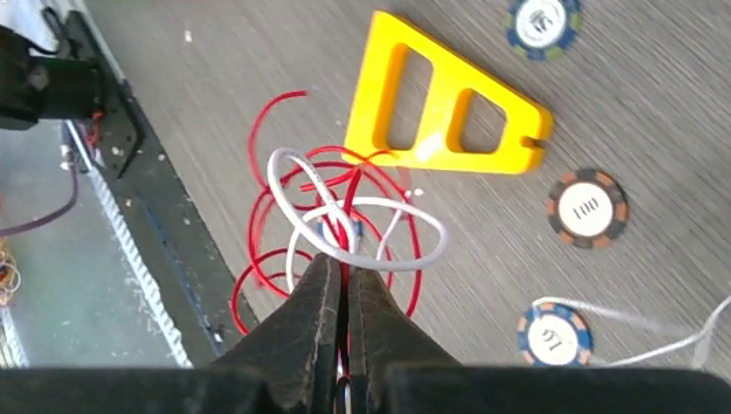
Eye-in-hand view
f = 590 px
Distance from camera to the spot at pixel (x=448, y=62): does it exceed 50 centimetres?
no
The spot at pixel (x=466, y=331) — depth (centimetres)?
about 35 centimetres
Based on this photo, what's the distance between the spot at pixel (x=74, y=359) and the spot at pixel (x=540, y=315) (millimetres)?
about 610 millimetres
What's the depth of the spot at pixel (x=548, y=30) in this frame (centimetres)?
about 31 centimetres
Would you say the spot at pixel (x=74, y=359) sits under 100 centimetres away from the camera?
yes
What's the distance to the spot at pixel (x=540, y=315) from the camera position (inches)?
about 13 inches
